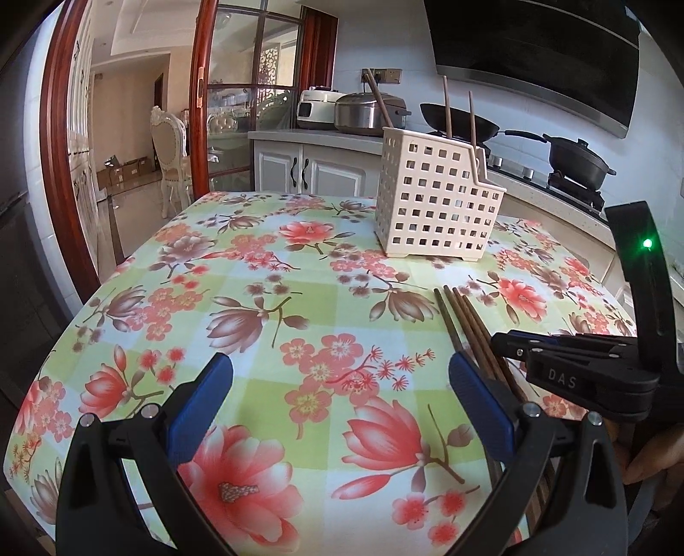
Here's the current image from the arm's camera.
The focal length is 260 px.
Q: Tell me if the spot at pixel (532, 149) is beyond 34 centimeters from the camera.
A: yes
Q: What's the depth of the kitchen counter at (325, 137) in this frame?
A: 84.3 centimeters
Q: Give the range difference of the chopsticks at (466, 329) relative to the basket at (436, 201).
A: -5.7 centimeters
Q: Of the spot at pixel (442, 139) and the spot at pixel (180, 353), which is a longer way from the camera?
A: the spot at pixel (442, 139)
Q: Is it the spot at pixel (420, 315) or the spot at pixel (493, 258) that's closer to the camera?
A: the spot at pixel (420, 315)
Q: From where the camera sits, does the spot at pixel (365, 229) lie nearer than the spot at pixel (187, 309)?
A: no
